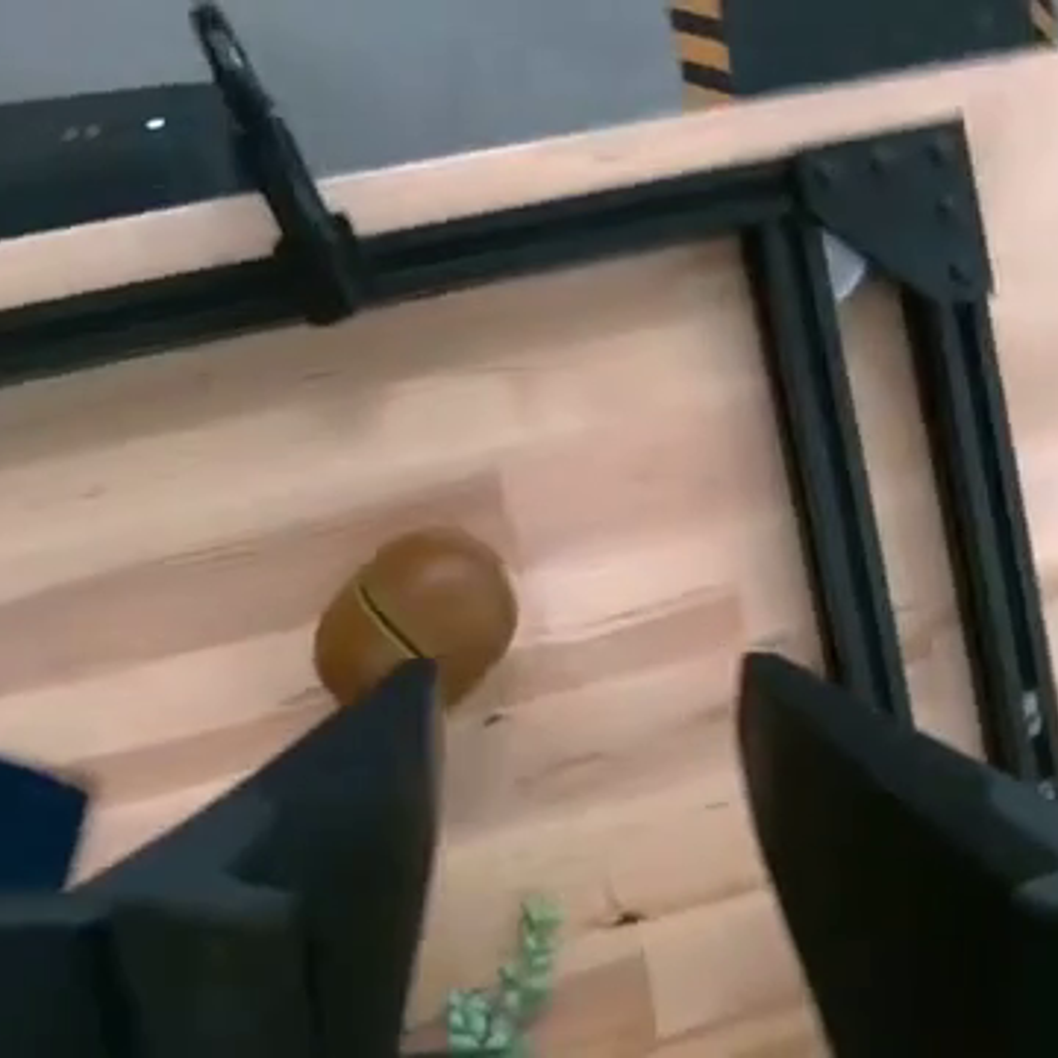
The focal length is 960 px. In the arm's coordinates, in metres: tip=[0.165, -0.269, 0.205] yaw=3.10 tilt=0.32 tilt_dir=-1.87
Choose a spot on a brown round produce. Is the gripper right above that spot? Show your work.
Brown round produce: at (415, 615)
Where the gripper would land: (496, 563)
Error right in the picture ≈ -0.024 m
Error up in the picture ≈ -0.014 m
Picture right, in the arm's axes = (cos(yaw), sin(yaw)) = (cos(3.10), sin(3.10)) = (-0.999, 0.042)
Picture up, in the arm's axes = (-sin(yaw), cos(yaw)) = (-0.042, -0.999)
Move = error right · picture right + error up · picture up = -0.024 · (-0.999, 0.042) + (-0.014) · (-0.042, -0.999) = (0.025, 0.013) m
Target = tip + move = (0.165, -0.269) + (0.025, 0.013) = (0.190, -0.256) m
Length of the move = √(0.025² + 0.013²) = 0.028 m
Lined up (within 0.02 m)? 0.028 ≥ 0.02, so no
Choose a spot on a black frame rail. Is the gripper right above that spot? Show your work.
Black frame rail: at (844, 442)
Where the gripper would land: (496, 563)
Error right in the picture ≈ 0.121 m
Error up in the picture ≈ 0.039 m
Picture right, in the arm's axes = (cos(yaw), sin(yaw)) = (cos(3.10), sin(3.10)) = (-0.999, 0.042)
Picture up, in the arm's axes = (-sin(yaw), cos(yaw)) = (-0.042, -0.999)
Move = error right · picture right + error up · picture up = 0.121 · (-0.999, 0.042) + 0.039 · (-0.042, -0.999) = (-0.123, -0.034) m
Target = tip + move = (0.165, -0.269) + (-0.123, -0.034) = (0.042, -0.303) m
Length of the move = √((-0.123)² + (-0.034)²) = 0.128 m
Lined up (within 0.02 m)? 0.128 ≥ 0.02, so no
